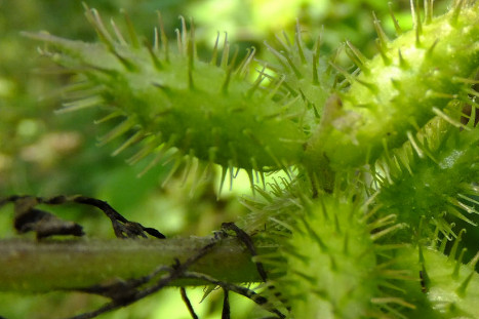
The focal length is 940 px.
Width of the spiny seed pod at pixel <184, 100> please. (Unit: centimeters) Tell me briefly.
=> Approximately 0.9 cm.
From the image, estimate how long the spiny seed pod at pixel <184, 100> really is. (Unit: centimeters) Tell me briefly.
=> Estimated 2.0 cm.
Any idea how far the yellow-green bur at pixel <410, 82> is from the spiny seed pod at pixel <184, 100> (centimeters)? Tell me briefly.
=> roughly 1.6 cm
